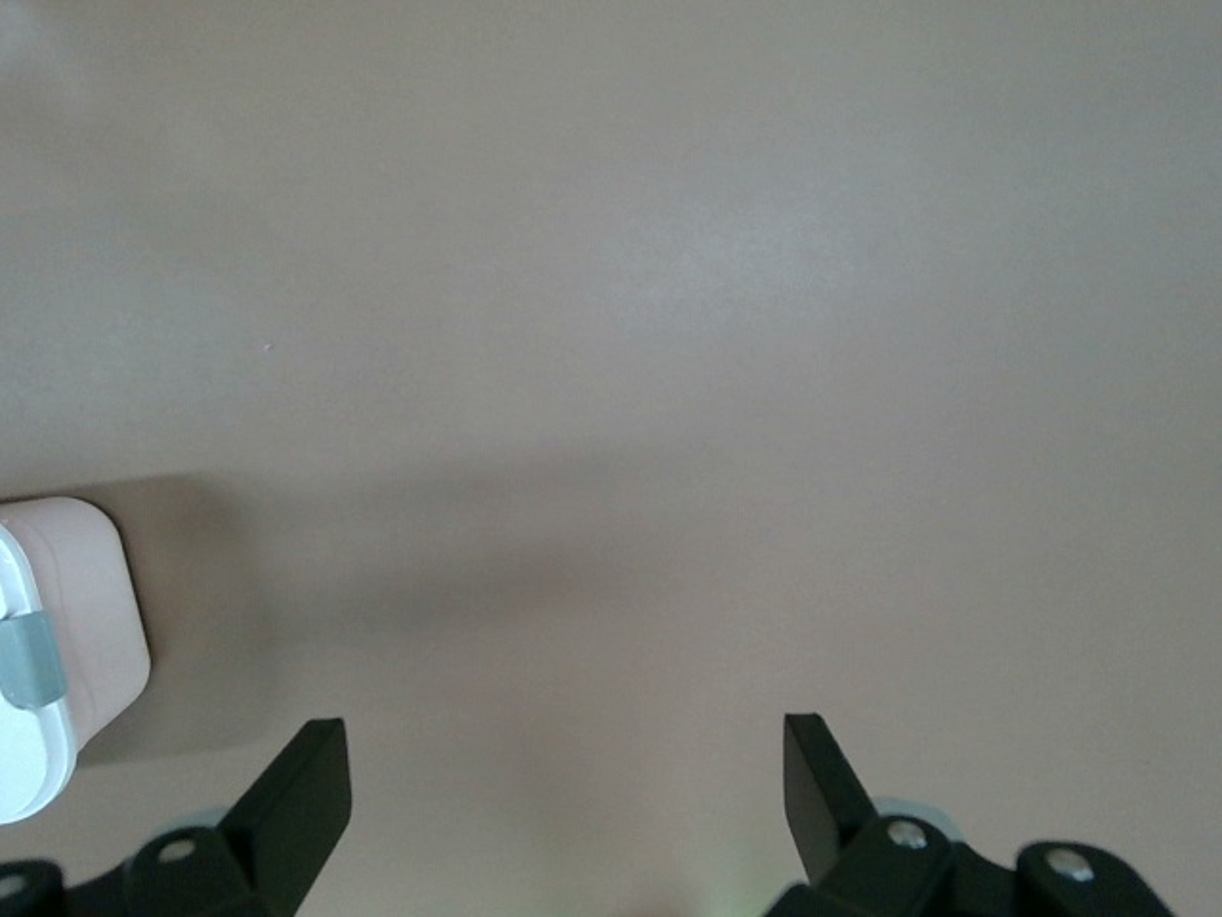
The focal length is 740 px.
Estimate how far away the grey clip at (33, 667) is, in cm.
50.6
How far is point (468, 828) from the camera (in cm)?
69.0
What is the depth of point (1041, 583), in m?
0.638
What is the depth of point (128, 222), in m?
0.608
